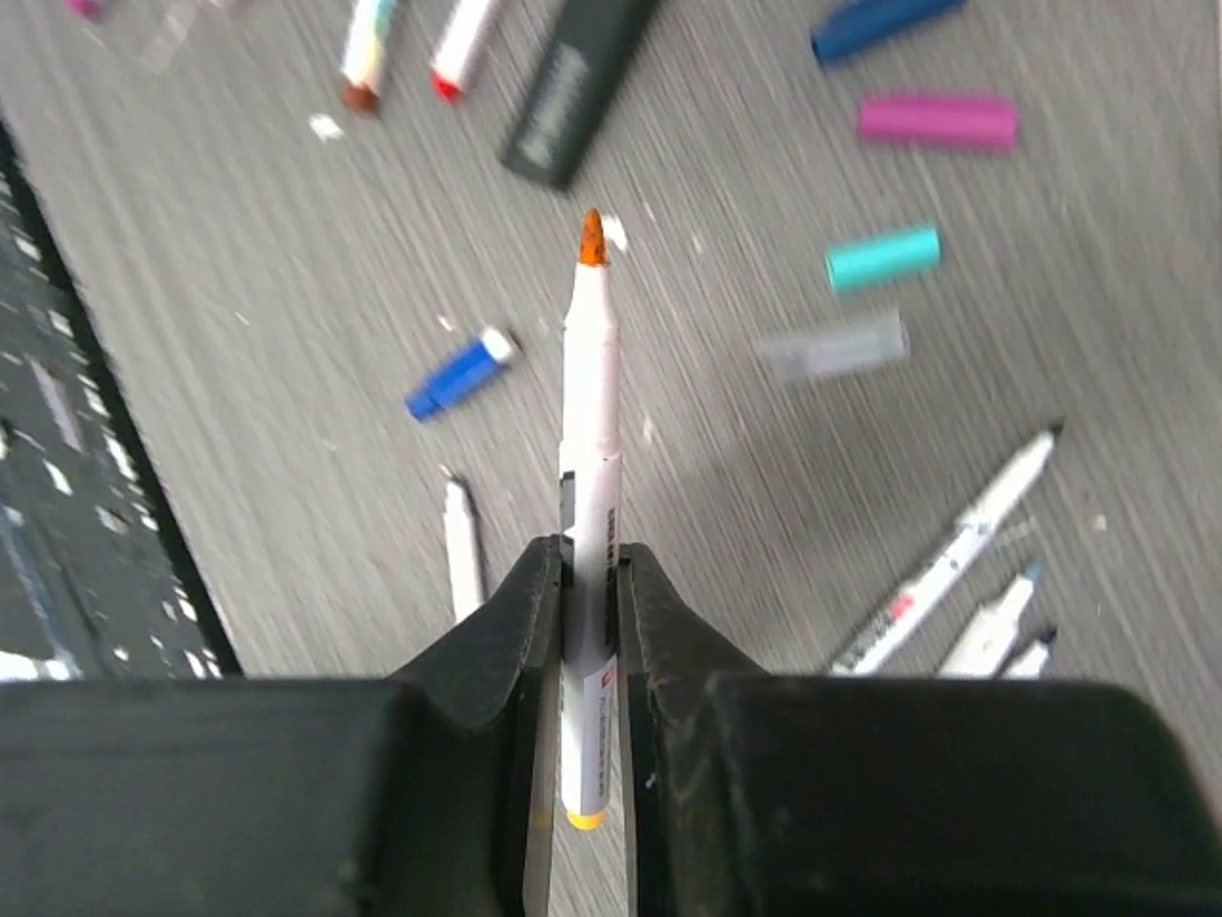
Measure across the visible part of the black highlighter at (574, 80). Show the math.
Real span ≈ 2.3 cm
Opposite edges: (541, 64), (611, 98)
Span in the image = √((611 - 541)² + (98 - 64)²) = 78 px
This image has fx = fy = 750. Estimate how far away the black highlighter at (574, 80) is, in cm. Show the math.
Distance = focal length × real span / span in the image = 750 × 2.3 / 78 = 22.1 cm
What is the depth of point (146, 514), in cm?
28.1
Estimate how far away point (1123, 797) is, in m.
0.031
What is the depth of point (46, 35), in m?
0.270
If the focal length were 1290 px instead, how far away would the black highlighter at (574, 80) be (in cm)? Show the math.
Distance = focal length × real span / span in the image = 1290 × 2.3 / 78 = 38.0 cm
